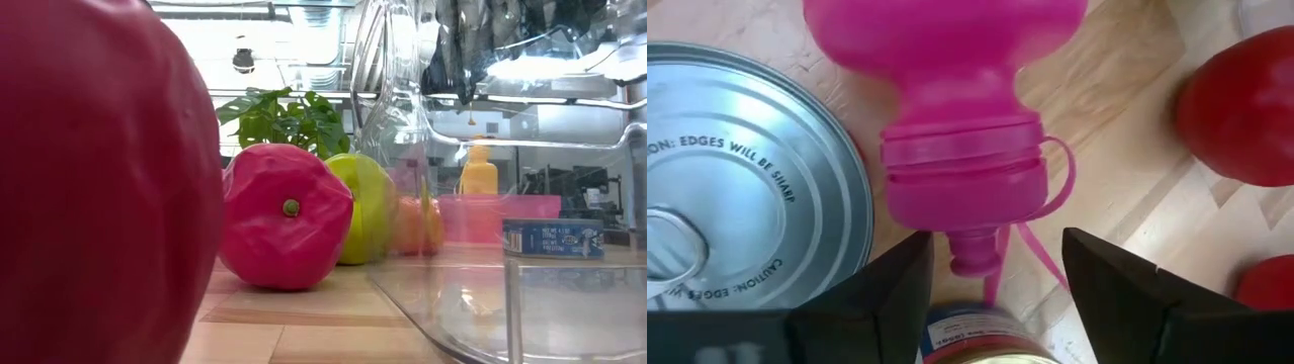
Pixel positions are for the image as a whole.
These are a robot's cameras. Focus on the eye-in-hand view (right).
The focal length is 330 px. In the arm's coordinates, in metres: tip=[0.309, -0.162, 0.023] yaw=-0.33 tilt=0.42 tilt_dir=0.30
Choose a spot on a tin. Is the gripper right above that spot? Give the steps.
Tin: at (739, 182)
Going straight down, the gripper lands at: (970, 222)
Gap right in the image ~ -0.075 m
Gap up in the image ~ 0.023 m
Image right, in the arm's axes = (cos(yaw), sin(yaw)) = (cos(-0.33), sin(-0.33)) = (0.946, -0.324)
Image up, in the arm's axes = (-sin(yaw), cos(yaw)) = (0.324, 0.946)
Move = gap right * image right + gap up * image up = -0.075 * (0.946, -0.324) + 0.023 * (0.324, 0.946) = (-0.063, 0.046) m
Target = tip + move = (0.309, -0.162) + (-0.063, 0.046) = (0.246, -0.116) m
Length of the move = sqrt((-0.063)**2 + 0.046**2) = 0.078 m
Lined up (within 0.02 m)? 0.078 >= 0.02, so no
